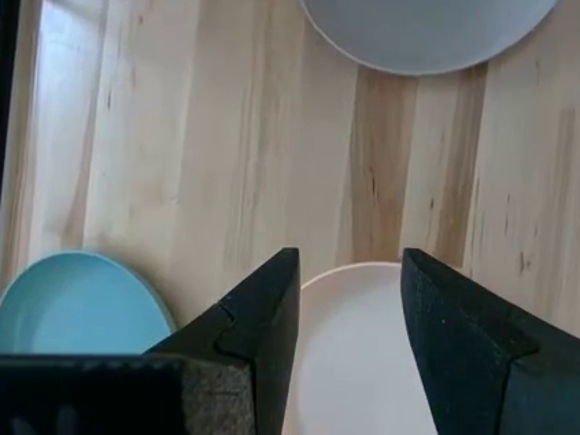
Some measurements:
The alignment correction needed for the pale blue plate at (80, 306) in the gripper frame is 21.5 centimetres left and 16.9 centimetres down.
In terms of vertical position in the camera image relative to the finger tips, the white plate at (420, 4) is further up.
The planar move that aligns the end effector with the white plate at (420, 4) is 6.3 centimetres right and 7.3 centimetres up.
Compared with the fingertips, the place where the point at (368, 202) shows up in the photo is higher.
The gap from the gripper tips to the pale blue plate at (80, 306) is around 35.7 centimetres.
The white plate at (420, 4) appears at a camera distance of 31.2 centimetres.
